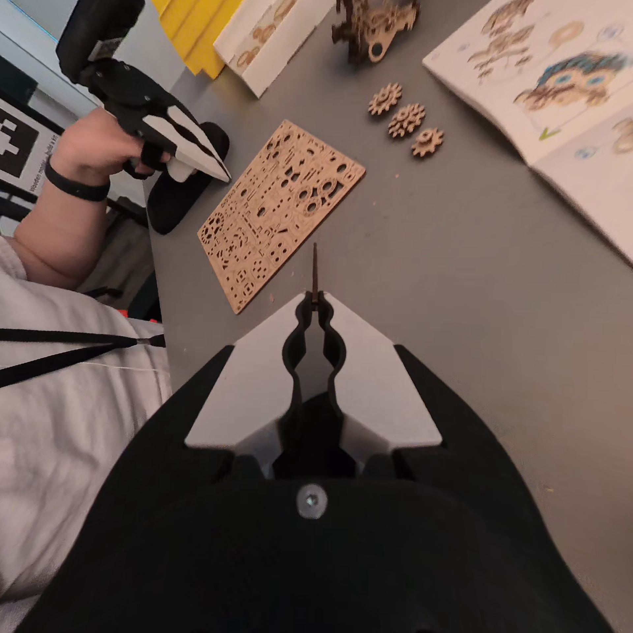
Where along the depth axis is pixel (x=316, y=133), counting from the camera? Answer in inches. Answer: Around 11.1 in
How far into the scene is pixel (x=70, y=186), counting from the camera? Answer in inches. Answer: Around 13.8 in
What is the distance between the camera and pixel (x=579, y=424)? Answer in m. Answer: Around 0.120 m
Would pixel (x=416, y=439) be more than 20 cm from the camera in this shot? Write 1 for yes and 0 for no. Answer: 0
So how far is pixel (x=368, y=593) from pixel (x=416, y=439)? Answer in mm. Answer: Around 32 mm
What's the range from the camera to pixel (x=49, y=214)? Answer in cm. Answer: Around 37.6 cm
